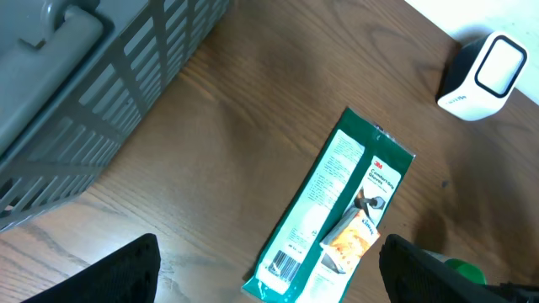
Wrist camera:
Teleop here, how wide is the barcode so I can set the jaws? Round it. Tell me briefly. Roughly 4 cm.
